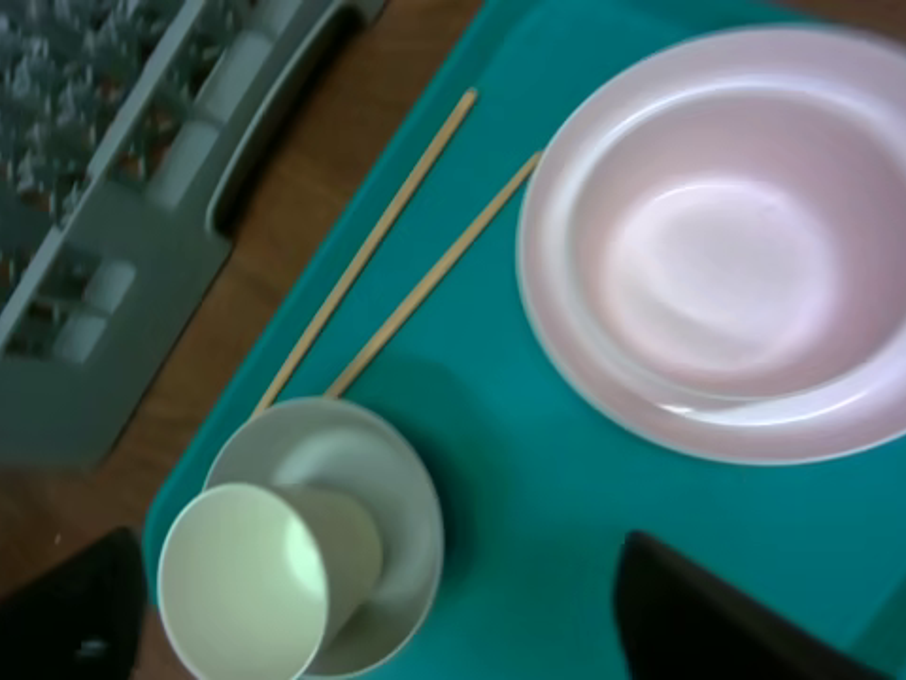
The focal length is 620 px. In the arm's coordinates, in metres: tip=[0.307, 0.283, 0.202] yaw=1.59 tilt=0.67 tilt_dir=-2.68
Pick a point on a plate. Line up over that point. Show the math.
Plate: at (318, 442)
Going straight down, the gripper lands at: (522, 480)
Gap right in the picture ≈ -0.100 m
Gap up in the picture ≈ 0.017 m
Picture right, in the arm's axes = (cos(yaw), sin(yaw)) = (cos(1.59), sin(1.59)) = (-0.019, 1.000)
Picture up, in the arm's axes = (-sin(yaw), cos(yaw)) = (-1.000, -0.019)
Move = gap right · picture right + gap up · picture up = -0.100 · (-0.019, 1.000) + 0.017 · (-1.000, -0.019) = (-0.015, -0.100) m
New position = tip + move = (0.307, 0.283) + (-0.015, -0.100) = (0.292, 0.183) m
Length of the move = √((-0.015)² + (-0.100)²) = 0.101 m
Lined up already (within 0.02 m)? 0.101 ≥ 0.02, so no
